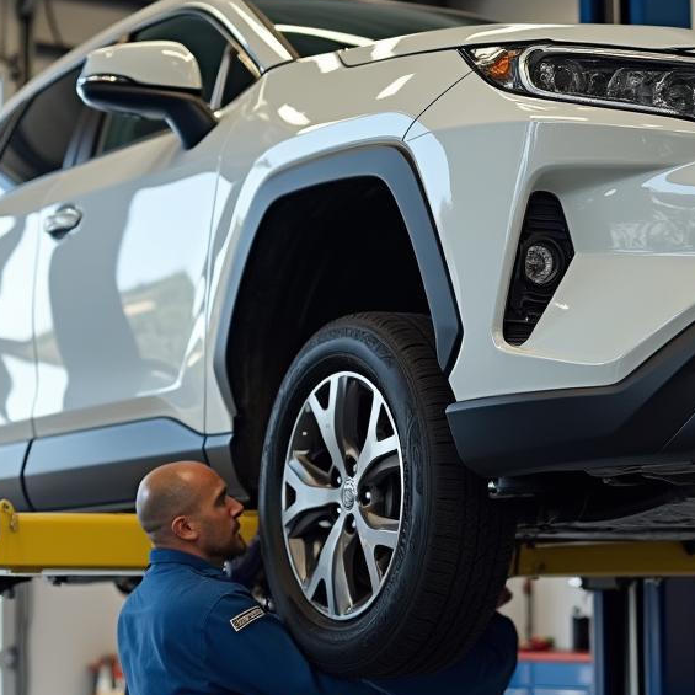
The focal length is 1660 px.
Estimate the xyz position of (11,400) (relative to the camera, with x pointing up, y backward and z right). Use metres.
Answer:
(-0.14, -4.22, -0.86)

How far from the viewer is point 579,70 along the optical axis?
266 centimetres

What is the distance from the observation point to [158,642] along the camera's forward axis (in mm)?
3150

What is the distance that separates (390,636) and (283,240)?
935 millimetres

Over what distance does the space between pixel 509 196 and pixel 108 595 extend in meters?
7.57

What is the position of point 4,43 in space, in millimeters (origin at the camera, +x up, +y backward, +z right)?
(1757, -9640, -1988)

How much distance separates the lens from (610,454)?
96.3 inches

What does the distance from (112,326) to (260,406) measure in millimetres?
589

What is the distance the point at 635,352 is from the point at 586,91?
0.47 m

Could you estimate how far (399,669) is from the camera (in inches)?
109

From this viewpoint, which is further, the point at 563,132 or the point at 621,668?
the point at 621,668

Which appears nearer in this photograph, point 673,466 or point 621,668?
point 673,466

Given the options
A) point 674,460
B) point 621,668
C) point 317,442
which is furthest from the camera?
point 621,668

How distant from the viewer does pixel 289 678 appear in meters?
2.94

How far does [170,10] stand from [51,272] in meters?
0.70

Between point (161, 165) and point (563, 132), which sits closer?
point (563, 132)

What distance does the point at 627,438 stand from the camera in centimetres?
241

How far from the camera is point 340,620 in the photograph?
9.29ft

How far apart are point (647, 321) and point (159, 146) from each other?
166cm

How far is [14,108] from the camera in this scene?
4862 millimetres

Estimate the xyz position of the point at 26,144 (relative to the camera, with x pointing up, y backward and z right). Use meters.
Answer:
(0.57, -4.63, -0.90)

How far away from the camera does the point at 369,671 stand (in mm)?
2782

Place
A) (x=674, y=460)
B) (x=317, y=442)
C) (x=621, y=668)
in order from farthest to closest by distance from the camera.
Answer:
(x=621, y=668) → (x=317, y=442) → (x=674, y=460)
